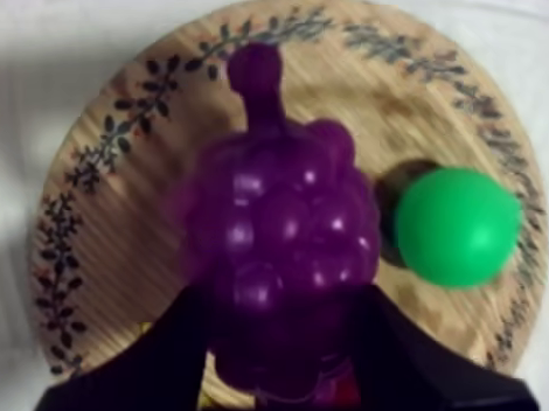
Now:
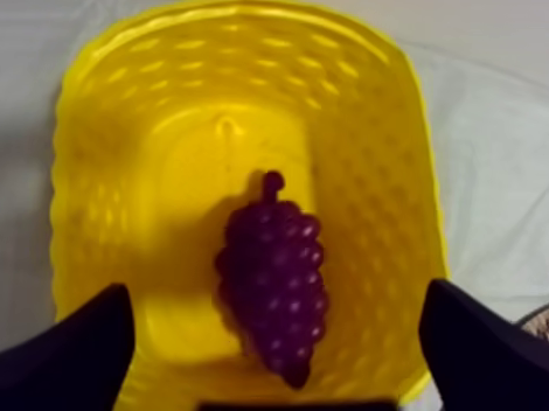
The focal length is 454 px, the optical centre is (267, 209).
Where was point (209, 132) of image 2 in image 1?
out of view
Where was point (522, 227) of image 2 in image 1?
out of view
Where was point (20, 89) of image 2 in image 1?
out of view
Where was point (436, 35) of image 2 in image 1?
out of view
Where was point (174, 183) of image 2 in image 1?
out of view
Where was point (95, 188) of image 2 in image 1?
out of view
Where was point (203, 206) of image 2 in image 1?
out of view
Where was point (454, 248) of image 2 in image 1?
out of view
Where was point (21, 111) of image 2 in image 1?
out of view
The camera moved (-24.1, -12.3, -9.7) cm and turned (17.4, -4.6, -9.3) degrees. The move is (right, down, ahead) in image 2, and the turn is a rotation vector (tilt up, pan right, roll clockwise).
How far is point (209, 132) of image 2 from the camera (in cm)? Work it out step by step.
In image 1: out of view, so can't triangulate
Estimated depth ≈ 32.0 cm
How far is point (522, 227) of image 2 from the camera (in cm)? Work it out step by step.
In image 1: out of view, so can't triangulate
Estimated depth ≈ 35.6 cm
